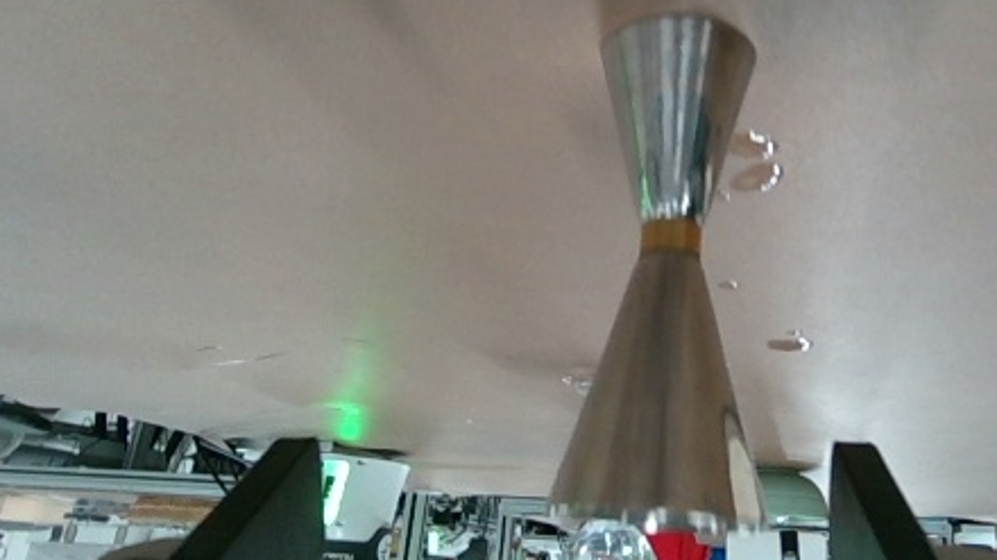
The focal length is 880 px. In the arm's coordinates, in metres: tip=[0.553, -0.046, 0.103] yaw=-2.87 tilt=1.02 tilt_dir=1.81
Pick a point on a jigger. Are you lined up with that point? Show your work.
Jigger: pixel (669, 268)
Where the gripper would land if it went straight down: (602, 10)
Gap right in the image: about 0.018 m
Gap up in the image: about -0.015 m
Image right, in the arm's axes = (cos(yaw), sin(yaw)) = (cos(-2.87), sin(-2.87)) = (-0.963, -0.268)
Image up, in the arm's axes = (-sin(yaw), cos(yaw)) = (0.268, -0.963)
Move = gap right * image right + gap up * image up = 0.018 * (-0.963, -0.268) + (-0.015) * (0.268, -0.963) = (-0.021, 0.010) m
New position = tip + move = (0.553, -0.046) + (-0.021, 0.010) = (0.532, -0.036) m
Length of the move = sqrt((-0.021)^2 + 0.010^2) = 0.023 m
Lined up (within 0.02 m)? 0.023 >= 0.02, so no
